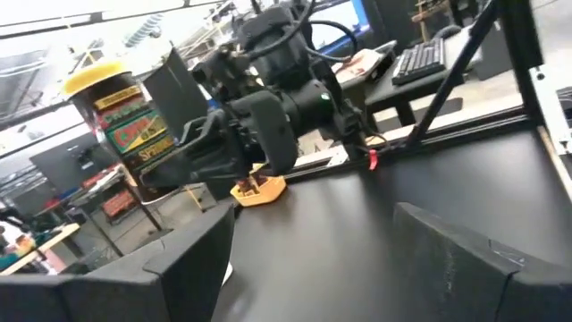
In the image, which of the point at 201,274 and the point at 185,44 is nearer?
the point at 201,274

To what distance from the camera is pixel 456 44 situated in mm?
1047

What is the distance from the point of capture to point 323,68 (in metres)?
0.353

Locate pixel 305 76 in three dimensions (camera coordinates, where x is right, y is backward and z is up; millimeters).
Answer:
(18, -310, 93)

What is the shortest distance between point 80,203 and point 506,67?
171.85 inches

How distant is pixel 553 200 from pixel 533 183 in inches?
1.74

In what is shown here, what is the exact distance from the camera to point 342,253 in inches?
18.55

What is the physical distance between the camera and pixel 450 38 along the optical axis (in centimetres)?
116.9

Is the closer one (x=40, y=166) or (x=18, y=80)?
(x=40, y=166)

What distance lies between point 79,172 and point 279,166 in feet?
11.059

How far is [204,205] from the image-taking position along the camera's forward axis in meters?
4.025

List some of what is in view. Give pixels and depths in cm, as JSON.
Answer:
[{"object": "jar", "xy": [126, 116], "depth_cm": 21.1}]

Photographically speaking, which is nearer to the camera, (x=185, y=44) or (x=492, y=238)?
(x=492, y=238)

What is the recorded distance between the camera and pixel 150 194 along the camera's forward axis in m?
0.223

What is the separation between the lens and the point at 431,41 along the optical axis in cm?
119.4

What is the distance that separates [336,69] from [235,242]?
0.730m

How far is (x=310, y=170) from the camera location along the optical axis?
2.728 feet

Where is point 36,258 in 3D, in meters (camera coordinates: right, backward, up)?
(-2.055, -2.332, -0.774)
